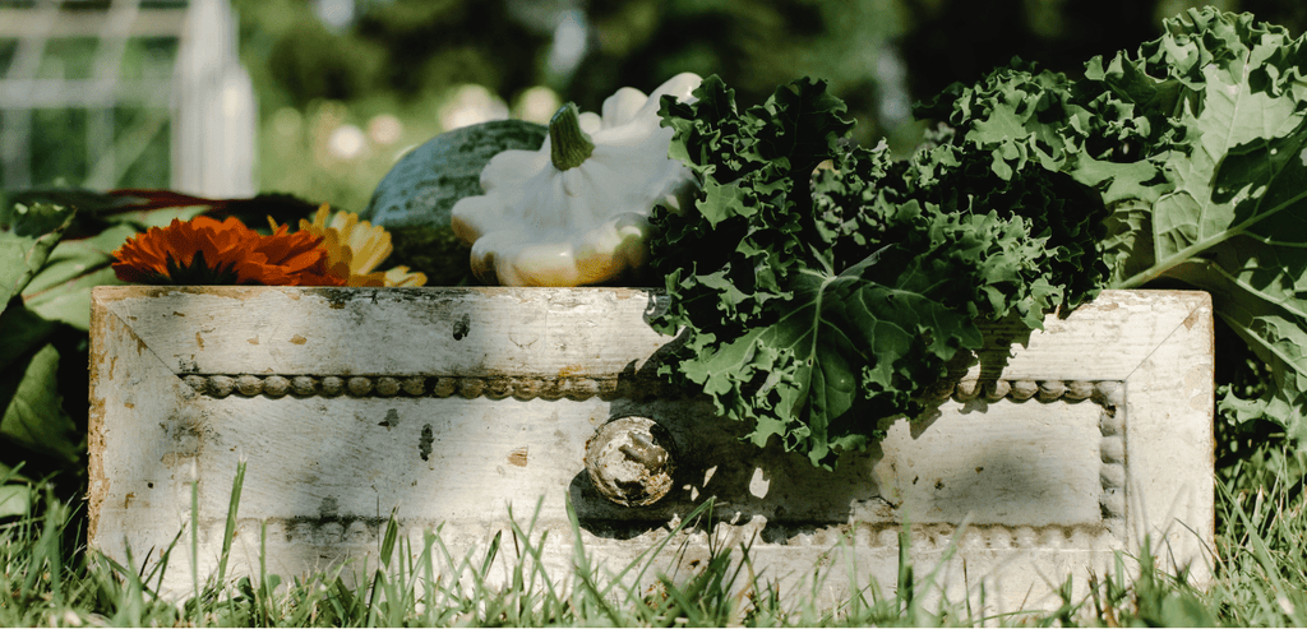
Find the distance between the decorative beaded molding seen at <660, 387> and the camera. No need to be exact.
about 36 centimetres
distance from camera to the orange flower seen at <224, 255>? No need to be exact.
about 38 centimetres
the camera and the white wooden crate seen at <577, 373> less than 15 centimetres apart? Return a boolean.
false
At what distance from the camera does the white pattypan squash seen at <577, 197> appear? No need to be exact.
about 41 centimetres
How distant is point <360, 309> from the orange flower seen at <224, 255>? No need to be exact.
about 7 centimetres
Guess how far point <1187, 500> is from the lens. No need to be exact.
about 36 centimetres
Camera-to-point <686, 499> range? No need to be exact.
about 36 centimetres
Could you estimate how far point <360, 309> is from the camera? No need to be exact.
about 36 centimetres
